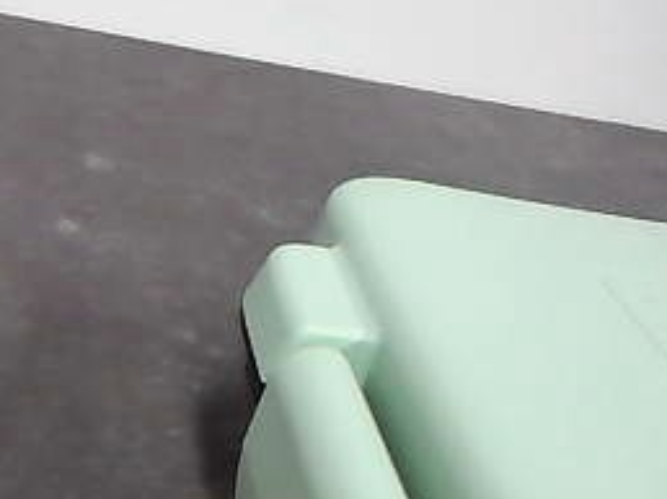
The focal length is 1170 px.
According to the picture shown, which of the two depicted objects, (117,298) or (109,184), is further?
(109,184)

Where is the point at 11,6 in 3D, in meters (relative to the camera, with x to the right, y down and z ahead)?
(-0.190, -0.145, 0.683)

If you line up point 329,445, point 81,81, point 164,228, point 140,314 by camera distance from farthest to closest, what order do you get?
point 81,81 → point 164,228 → point 140,314 → point 329,445

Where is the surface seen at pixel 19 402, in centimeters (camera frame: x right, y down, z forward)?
(-9.7, 4.7, 35.2)

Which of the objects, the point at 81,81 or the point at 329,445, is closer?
the point at 329,445

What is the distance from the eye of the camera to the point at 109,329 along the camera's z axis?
405 mm

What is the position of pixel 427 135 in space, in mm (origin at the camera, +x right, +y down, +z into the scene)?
(53, -65, 688)

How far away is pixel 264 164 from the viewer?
0.584 metres

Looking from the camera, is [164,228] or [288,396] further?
[164,228]

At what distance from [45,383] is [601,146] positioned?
1.577 feet

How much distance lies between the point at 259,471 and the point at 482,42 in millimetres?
535

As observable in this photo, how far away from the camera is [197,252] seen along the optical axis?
0.479 meters

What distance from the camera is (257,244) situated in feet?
1.641

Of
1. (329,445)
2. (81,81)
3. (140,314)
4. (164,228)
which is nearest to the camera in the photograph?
(329,445)

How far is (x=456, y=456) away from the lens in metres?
0.249

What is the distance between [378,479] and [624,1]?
595 mm

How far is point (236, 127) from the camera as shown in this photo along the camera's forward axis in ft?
2.022

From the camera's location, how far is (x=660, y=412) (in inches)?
10.93

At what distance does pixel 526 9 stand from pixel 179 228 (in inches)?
14.18

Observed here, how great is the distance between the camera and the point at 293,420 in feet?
0.890

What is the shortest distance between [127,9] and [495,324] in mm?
466

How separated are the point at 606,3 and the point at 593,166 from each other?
0.406 ft

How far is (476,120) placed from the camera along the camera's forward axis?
0.738 metres
